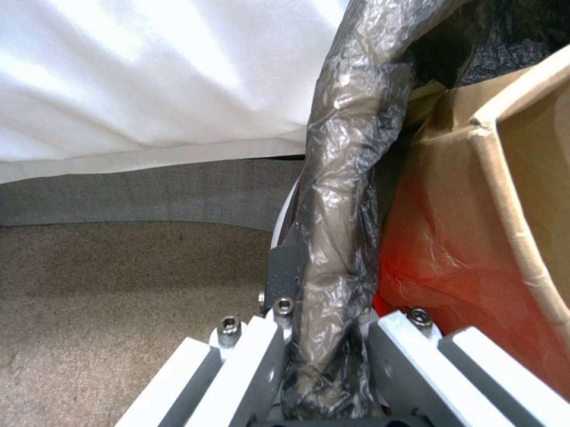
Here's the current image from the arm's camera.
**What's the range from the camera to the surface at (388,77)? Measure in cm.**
10.1 cm.

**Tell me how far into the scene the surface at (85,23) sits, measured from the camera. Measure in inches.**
7.8 in.

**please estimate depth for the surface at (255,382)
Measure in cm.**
8.0 cm.

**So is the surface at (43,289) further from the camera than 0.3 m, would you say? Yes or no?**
Yes.

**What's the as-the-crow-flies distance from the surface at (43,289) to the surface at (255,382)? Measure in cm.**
57.8 cm.

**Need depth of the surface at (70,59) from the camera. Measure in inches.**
8.3 in.

